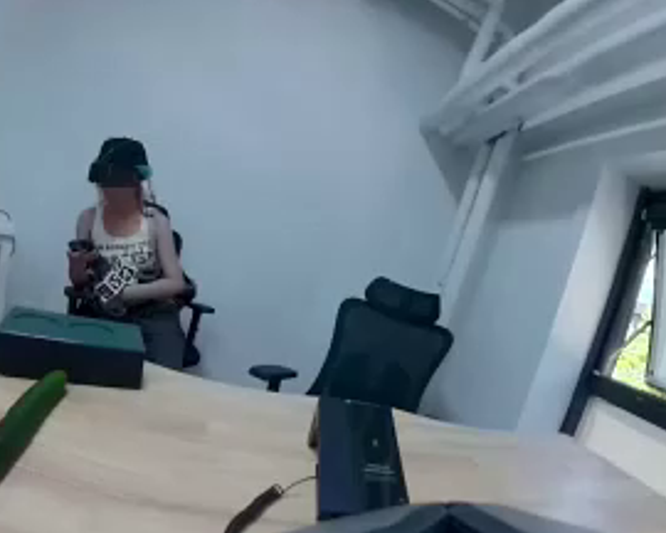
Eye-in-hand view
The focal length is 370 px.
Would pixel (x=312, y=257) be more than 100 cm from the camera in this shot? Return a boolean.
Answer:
True
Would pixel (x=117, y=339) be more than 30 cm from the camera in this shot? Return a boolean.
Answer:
True
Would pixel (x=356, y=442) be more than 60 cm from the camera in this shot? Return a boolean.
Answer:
False
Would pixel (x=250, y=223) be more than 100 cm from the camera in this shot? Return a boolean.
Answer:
True
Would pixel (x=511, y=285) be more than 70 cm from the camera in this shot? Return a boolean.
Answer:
True
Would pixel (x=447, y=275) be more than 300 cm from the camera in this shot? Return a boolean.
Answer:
False
